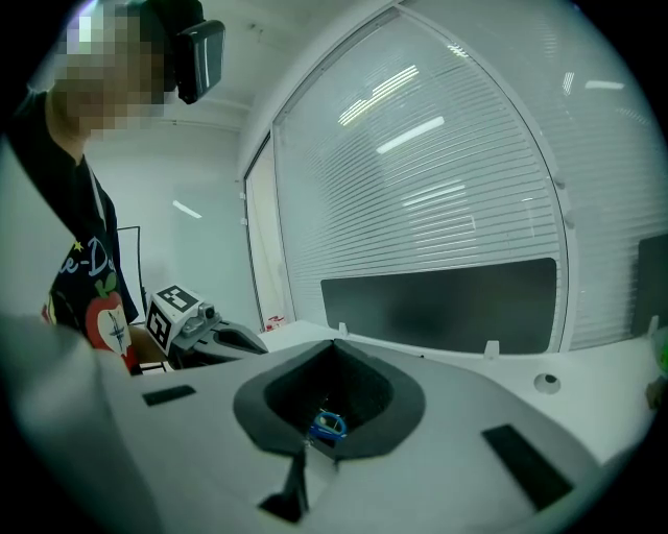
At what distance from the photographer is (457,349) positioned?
1.121 ft

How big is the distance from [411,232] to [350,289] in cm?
30.7

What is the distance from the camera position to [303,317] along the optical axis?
952 millimetres

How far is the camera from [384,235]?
0.520 metres

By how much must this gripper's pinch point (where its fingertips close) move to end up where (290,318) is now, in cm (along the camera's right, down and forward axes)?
(-29.1, 32.9, 94.3)

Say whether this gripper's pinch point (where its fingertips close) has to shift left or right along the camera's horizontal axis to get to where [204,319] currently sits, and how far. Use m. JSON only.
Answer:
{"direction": "left", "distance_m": 0.184}

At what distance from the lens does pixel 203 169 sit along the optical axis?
1443 millimetres

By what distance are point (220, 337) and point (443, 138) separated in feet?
2.300

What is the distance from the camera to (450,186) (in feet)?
1.148

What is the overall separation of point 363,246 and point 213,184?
2.046 m

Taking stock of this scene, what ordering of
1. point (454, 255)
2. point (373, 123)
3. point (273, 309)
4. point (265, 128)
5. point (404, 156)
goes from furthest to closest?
point (273, 309)
point (265, 128)
point (373, 123)
point (404, 156)
point (454, 255)

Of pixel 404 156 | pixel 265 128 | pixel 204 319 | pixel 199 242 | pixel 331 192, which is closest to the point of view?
pixel 204 319

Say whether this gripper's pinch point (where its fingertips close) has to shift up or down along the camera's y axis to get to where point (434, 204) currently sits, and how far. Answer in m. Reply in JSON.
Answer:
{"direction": "up", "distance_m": 0.224}

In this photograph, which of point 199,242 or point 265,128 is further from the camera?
point 199,242

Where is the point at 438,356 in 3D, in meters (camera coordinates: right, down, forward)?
(0.310, 0.271, 0.372)

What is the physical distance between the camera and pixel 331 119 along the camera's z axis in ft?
2.026

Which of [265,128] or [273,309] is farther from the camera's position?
[273,309]

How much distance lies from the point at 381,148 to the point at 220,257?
182.3cm

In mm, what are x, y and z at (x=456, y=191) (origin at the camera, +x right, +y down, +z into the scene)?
(336, -199, 341)

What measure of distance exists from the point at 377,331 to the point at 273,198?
107.3cm

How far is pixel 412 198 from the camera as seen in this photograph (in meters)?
0.434

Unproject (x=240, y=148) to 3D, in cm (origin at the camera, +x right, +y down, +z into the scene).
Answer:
(-123.4, -154.4, 163.5)

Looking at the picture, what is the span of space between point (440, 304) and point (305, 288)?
27.30 inches

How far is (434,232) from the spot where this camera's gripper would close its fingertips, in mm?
445

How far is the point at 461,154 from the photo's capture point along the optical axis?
307 millimetres

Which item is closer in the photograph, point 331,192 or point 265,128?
point 331,192

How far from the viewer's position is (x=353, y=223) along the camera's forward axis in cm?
60.8
